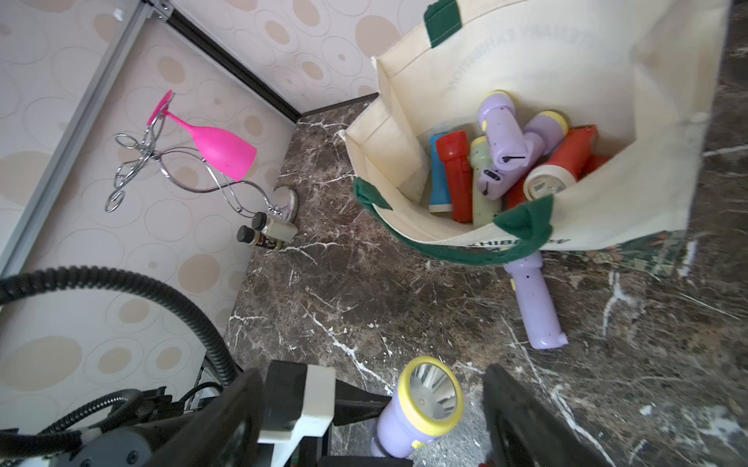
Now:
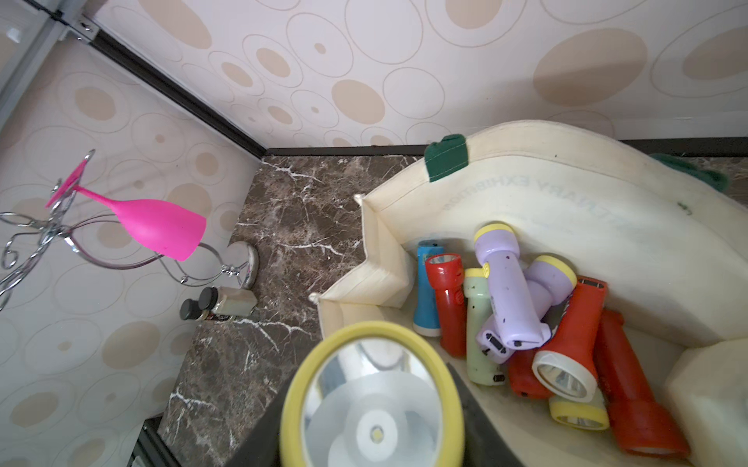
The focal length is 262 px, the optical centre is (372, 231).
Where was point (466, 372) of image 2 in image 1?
[472, 225]
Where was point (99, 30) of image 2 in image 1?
[174, 9]
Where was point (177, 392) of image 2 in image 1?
[234, 315]
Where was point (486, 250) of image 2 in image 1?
[485, 110]
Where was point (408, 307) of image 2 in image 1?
[425, 199]
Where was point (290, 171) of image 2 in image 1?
[322, 123]
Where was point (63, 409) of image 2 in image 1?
[153, 316]
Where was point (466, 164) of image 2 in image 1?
[461, 25]
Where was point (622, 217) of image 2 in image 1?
[584, 28]
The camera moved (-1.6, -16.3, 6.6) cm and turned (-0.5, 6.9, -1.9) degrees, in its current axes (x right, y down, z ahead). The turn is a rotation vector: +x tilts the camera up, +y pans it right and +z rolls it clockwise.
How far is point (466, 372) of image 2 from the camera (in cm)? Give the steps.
Match in image 1: (472, 225)
Lens distortion: small, but non-square pixels can throw off triangulation
Depth ≈ 31.7 cm
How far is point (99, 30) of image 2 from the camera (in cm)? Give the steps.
Match in image 1: (174, 9)
Lens distortion: small, but non-square pixels can throw off triangulation
Depth ≈ 49.1 cm
